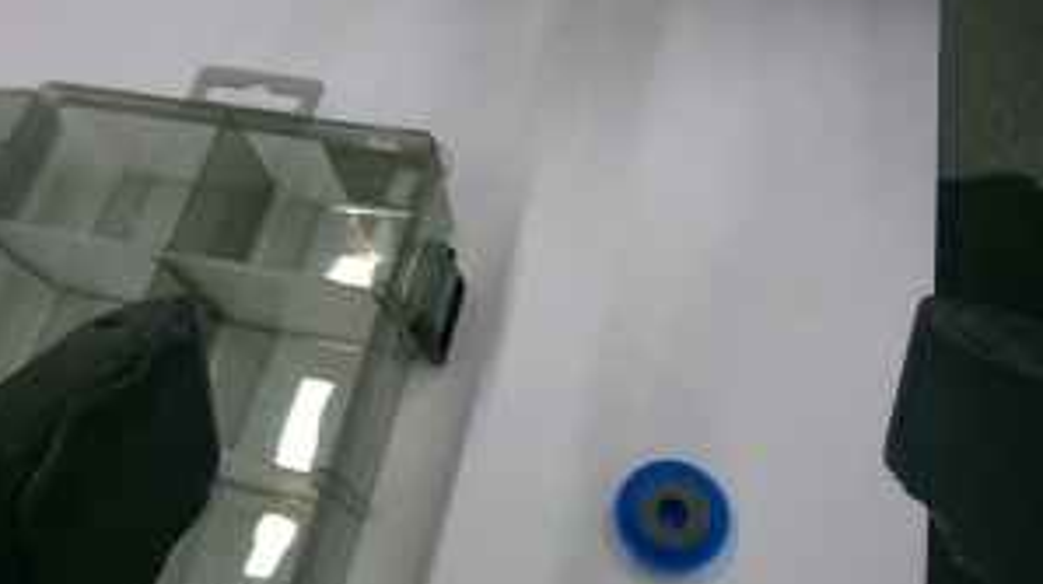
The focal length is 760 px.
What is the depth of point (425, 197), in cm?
20.2
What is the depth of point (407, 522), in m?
0.21
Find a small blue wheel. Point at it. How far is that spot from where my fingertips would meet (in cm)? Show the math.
Where the fingertips would meet: at (569, 403), depth ≈ 11.2 cm
Small blue wheel: at (673, 515), depth ≈ 19.5 cm
Ahead = object depth − fingertip depth = 19.5 − 11.2 = 8.3 cm
Right of the fingertips ≈ 3.5 cm
Down from the fingertips ≈ 3.4 cm
Straight-line distance = √(ahead² + right² + down²) = √(8.3² + 3.5² + 3.4²) = 9.6 cm
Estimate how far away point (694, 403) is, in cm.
21.1
